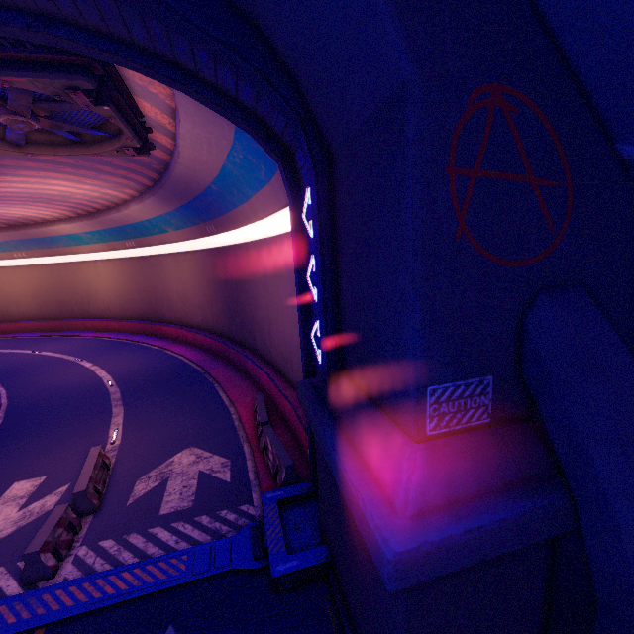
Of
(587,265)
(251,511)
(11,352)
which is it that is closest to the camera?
(587,265)

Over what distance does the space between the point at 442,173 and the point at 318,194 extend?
2644 mm

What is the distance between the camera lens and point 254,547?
7.56 meters

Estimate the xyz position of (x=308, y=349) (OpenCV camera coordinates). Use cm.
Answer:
(-22, 83, 812)

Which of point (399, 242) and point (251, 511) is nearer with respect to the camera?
point (399, 242)

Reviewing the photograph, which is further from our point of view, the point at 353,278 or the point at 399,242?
the point at 353,278

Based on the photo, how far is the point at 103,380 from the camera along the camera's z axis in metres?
19.8

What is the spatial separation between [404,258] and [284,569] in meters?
7.01

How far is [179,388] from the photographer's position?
17.8 m

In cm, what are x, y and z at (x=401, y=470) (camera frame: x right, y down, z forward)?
(97, 175, 362)

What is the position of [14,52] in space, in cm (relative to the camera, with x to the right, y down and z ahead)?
(-602, -527, 630)

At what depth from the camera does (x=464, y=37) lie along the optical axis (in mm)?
3002

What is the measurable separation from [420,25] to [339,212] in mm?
2597

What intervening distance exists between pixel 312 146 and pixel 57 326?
140ft

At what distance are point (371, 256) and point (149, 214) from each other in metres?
24.4

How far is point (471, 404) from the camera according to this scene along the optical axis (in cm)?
380

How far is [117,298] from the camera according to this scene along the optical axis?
33.3 meters

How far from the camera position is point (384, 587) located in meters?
3.95

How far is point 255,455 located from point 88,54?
11386 mm

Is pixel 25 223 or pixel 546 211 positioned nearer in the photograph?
pixel 546 211

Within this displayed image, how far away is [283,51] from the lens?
15.2ft

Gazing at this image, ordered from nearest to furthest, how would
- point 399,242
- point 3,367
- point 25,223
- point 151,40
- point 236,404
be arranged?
point 399,242
point 151,40
point 236,404
point 3,367
point 25,223

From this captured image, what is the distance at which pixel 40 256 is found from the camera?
3478 cm
